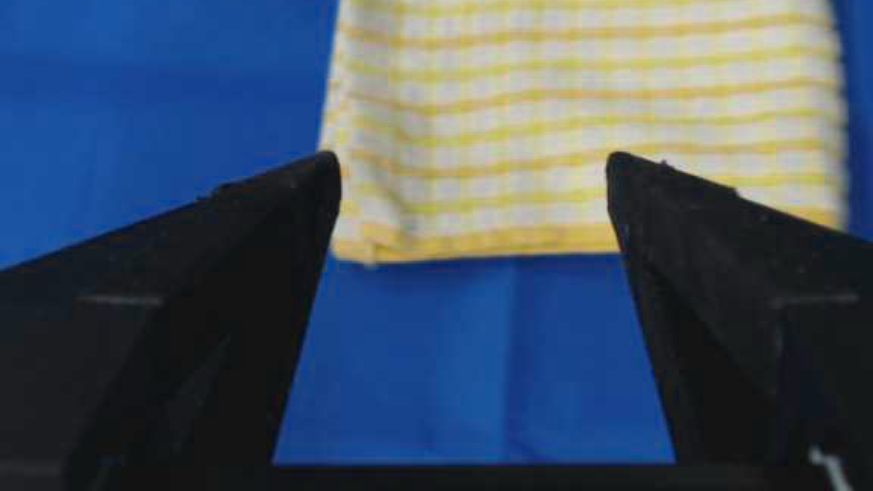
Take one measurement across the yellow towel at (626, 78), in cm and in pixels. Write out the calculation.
Actual size ≈ 17.9 cm
Endpoints: (328, 93), (838, 68)
Apparent size = sqrt((838 - 328)^2 + (93 - 68)^2) = 511 px
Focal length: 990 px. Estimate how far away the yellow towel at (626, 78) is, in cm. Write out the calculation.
Depth = focal length * actual size / apparent size = 990 * 17.9 / 511 = 34.7 cm
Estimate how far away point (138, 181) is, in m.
0.353
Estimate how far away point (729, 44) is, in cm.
34.5
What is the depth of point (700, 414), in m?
0.124
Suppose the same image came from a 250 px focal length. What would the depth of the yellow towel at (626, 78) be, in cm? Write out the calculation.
Depth = focal length * actual size / apparent size = 250 * 17.9 / 511 = 8.8 cm
